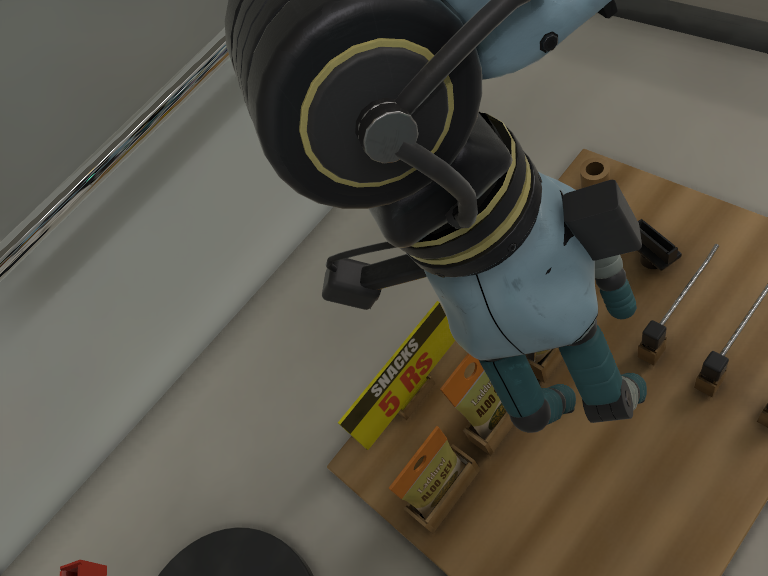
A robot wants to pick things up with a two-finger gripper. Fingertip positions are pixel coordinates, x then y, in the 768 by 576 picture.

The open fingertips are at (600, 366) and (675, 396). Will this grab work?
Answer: No

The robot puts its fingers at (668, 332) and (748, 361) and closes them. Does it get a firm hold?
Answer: No

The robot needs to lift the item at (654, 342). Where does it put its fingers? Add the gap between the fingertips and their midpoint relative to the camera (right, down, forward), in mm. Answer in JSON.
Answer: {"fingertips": [[631, 336], [674, 358]], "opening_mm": 38, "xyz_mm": [226, 50, 546]}

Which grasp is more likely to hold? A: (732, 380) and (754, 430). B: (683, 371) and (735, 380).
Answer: B

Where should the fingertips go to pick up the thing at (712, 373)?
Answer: [[688, 366], [733, 392]]

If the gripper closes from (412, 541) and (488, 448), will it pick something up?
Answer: No

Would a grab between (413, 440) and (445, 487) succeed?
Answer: Yes

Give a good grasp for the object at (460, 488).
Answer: [[388, 515], [466, 429]]

